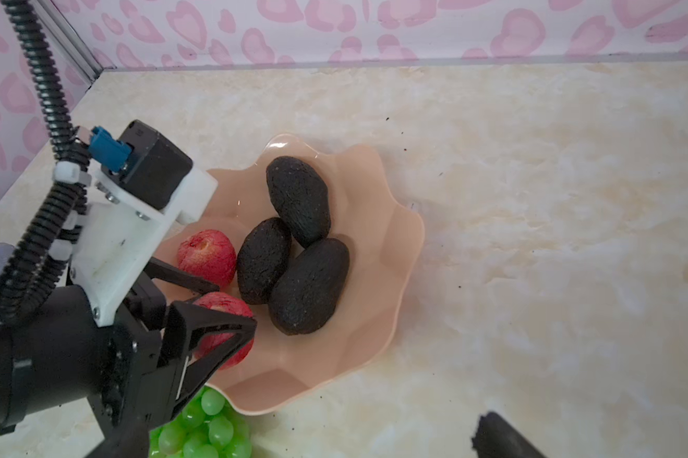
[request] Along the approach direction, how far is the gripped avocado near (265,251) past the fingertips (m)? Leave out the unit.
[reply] 0.223
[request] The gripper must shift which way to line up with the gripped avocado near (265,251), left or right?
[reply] left
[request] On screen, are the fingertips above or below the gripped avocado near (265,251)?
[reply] below
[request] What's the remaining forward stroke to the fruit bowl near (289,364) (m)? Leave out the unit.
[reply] 0.155
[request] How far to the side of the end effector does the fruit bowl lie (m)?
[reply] 0.014 to the left
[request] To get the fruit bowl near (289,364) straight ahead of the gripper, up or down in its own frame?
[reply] down
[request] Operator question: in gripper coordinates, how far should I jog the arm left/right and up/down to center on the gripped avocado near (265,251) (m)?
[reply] 0.037 to the left, 0.074 down
